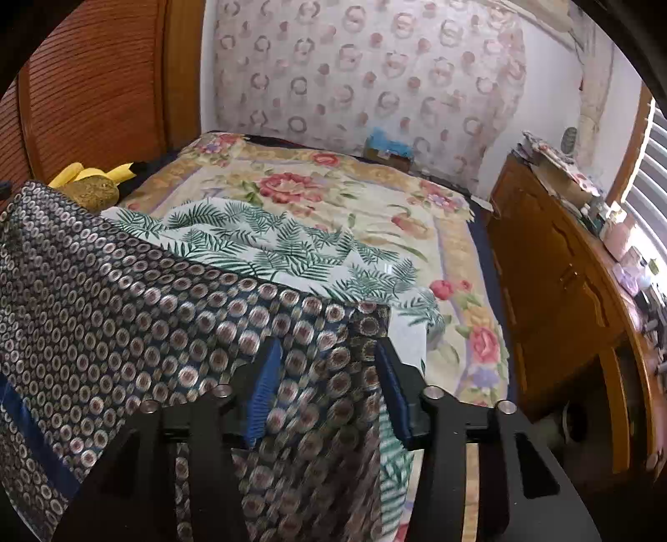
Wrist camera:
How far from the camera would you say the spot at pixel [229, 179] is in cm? 92.1 centimetres.
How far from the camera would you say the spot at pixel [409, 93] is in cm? 133.4 centimetres.
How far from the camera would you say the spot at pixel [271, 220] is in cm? 73.9 centimetres.
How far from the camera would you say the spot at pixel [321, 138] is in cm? 171.8 centimetres.
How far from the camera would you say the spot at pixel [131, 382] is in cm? 14.9 centimetres.
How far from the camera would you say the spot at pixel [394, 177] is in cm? 107.9 centimetres.
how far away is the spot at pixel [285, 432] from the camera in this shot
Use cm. 13.8 centimetres.
